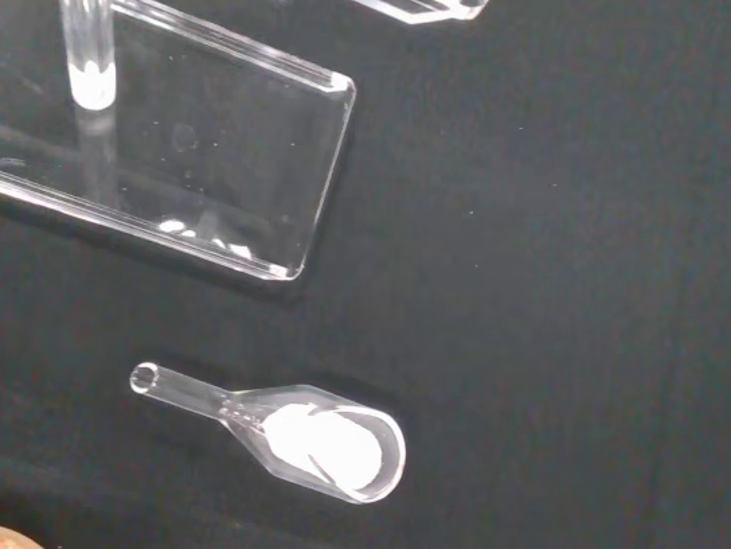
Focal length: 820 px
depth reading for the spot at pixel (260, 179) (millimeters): 342
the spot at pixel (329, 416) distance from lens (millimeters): 311
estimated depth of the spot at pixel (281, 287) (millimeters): 334
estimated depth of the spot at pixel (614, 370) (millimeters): 368
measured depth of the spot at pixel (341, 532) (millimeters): 317
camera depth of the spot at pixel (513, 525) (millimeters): 337
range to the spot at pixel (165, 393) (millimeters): 306
